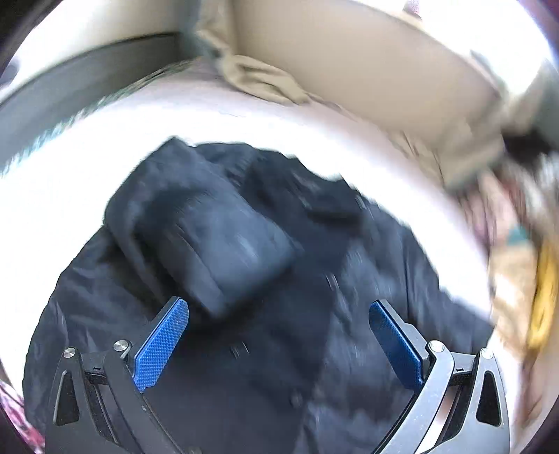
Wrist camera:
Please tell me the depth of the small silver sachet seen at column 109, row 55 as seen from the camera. I'd need a view that shows the small silver sachet, and this one doesn't.
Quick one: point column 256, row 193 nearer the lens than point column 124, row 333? no
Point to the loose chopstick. I don't see a loose chopstick.
